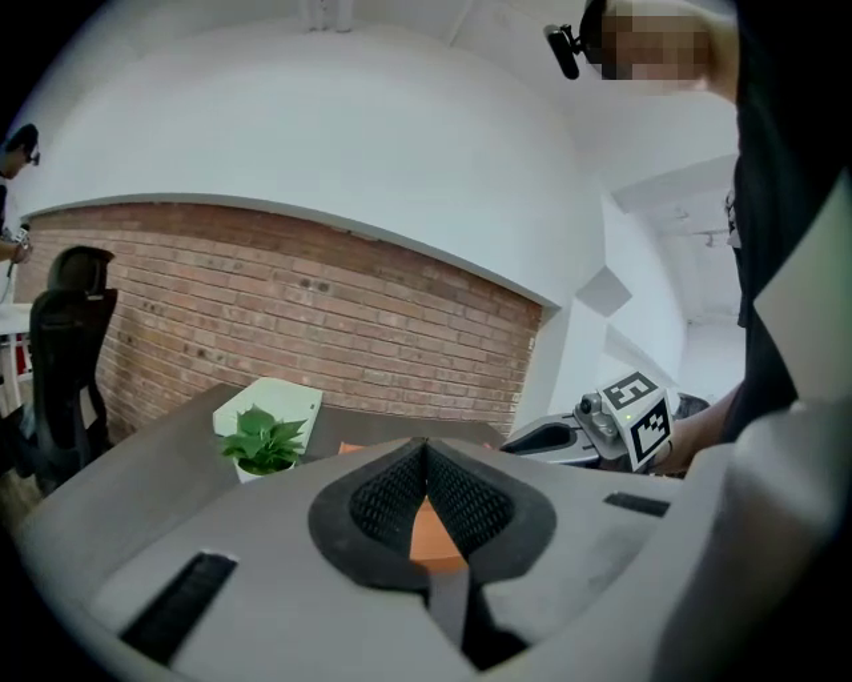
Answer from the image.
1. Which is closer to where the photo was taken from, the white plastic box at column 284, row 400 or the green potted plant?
the green potted plant
